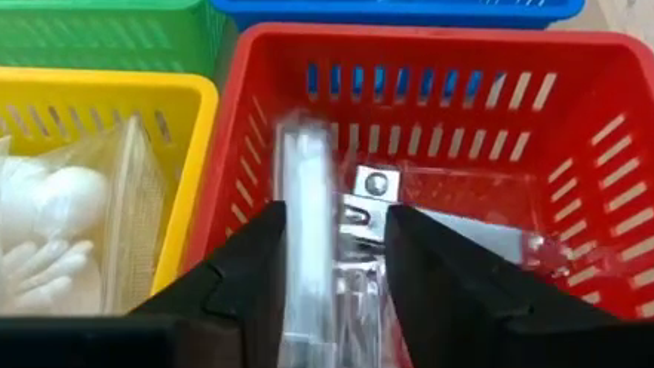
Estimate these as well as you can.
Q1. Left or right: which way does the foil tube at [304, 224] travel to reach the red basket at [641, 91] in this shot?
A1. right

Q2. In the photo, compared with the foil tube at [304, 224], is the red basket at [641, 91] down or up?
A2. up

